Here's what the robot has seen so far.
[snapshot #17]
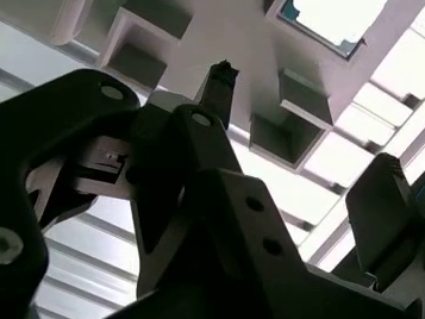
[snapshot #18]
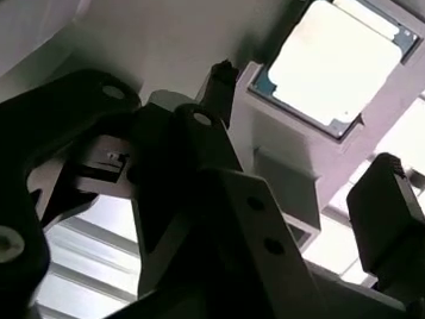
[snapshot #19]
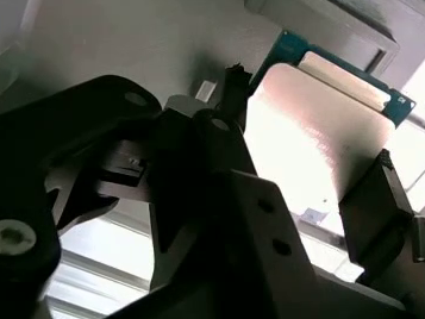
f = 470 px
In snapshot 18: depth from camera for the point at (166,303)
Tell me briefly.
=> Maybe 7.3 cm.
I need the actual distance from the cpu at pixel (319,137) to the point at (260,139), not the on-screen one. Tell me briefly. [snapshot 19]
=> 1.8 cm
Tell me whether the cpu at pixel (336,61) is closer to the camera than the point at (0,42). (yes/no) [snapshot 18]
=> No
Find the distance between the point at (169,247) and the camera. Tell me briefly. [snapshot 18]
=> The depth is 10.1 cm.
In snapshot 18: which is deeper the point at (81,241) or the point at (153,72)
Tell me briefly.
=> I'd go with the point at (81,241).
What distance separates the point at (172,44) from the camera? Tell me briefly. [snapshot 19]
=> The point at (172,44) sits about 18.7 cm away.
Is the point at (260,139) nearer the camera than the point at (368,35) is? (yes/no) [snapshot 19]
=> Yes
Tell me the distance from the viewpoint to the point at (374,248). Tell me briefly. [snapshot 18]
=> Estimated at 13.0 cm.
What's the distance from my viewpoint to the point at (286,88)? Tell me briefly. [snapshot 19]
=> 13.7 cm, roughly.
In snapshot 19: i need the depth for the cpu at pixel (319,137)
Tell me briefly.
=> 14.2 cm from the camera.
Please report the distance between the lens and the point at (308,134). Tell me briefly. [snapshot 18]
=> Maybe 20.3 cm.
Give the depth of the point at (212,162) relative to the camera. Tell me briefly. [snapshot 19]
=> The camera is 10.2 cm from the point at (212,162).
